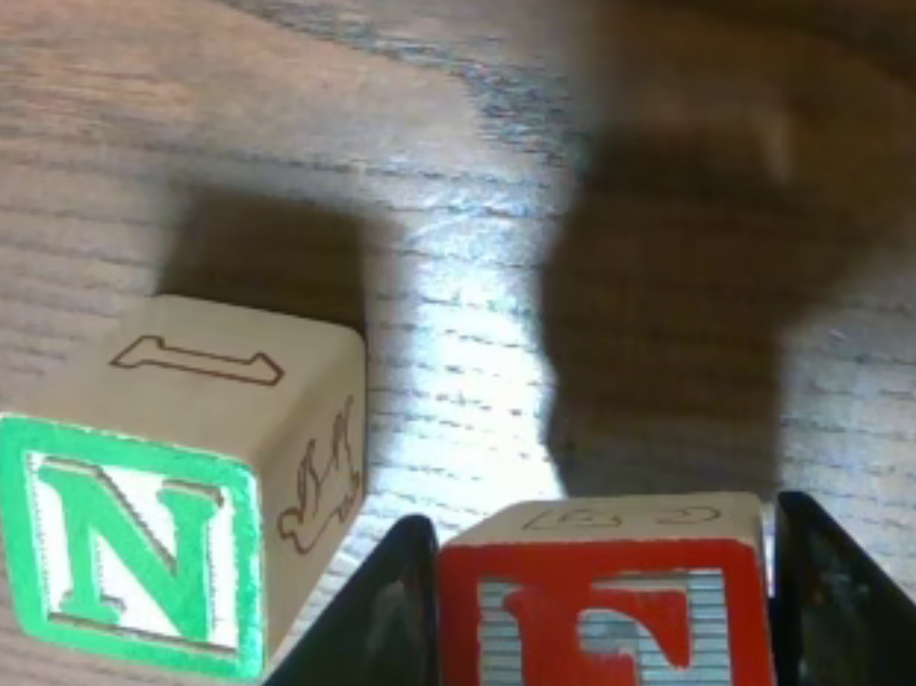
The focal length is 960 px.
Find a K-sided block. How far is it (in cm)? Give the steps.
Position in the image: (608, 669)
Endpoints: (444, 641), (768, 631)
Size in pixels = sqrt((768 - 444)^2 + (641 - 631)^2) = 324 px
Actual size ≈ 2.7 cm
Depth = focal length * actual size / size in pixels = 960 * 2.7 / 324 = 8.0 cm
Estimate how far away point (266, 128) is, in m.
0.114
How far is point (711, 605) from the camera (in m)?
0.079
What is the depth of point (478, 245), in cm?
11.5
